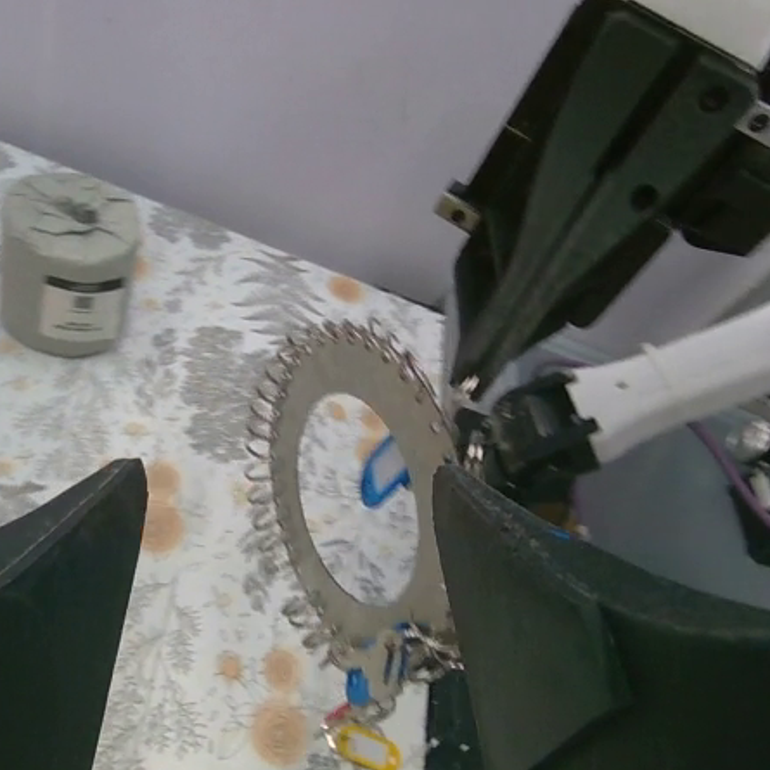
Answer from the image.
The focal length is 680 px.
In the left-right direction, the yellow key at pixel (362,746) is displaced from the claw by 5 cm to the right.
Aligning the TCP with the grey cylinder requires a shift to the left.
